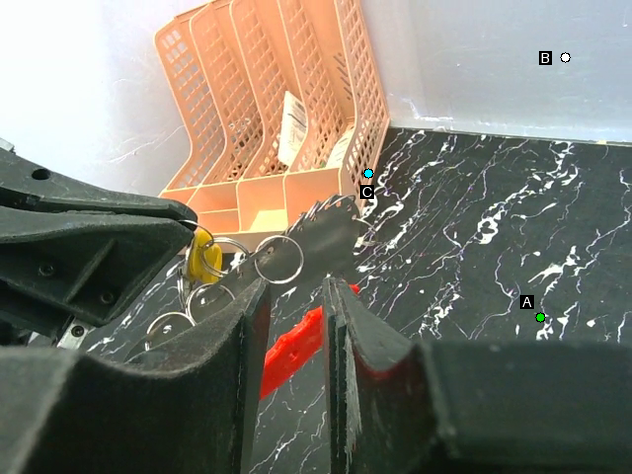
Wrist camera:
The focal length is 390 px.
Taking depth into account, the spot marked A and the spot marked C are 32.0cm apart.
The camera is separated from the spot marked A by 35.9cm.
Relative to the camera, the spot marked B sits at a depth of 47.1cm.
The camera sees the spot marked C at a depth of 59.4cm.
